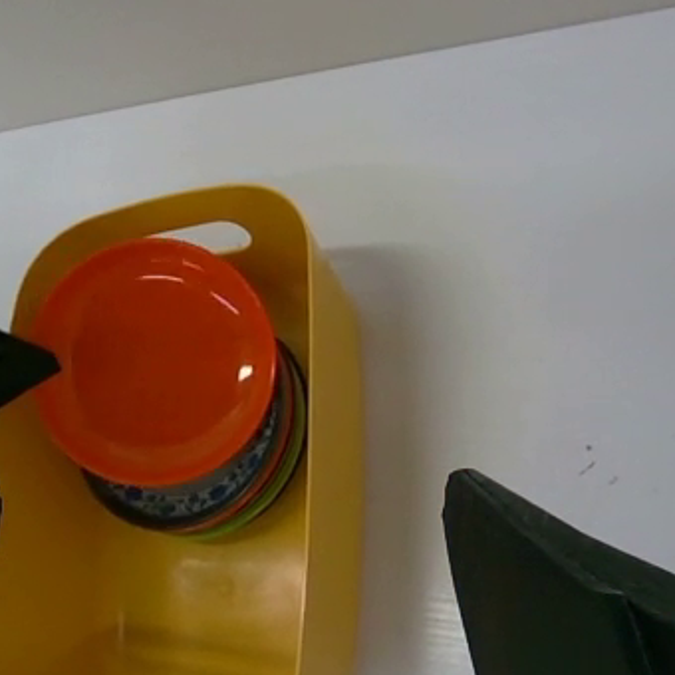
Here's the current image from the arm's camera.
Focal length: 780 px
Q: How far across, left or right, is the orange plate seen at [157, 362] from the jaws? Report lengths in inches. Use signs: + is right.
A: -1.9
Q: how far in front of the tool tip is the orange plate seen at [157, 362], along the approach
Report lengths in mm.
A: 220
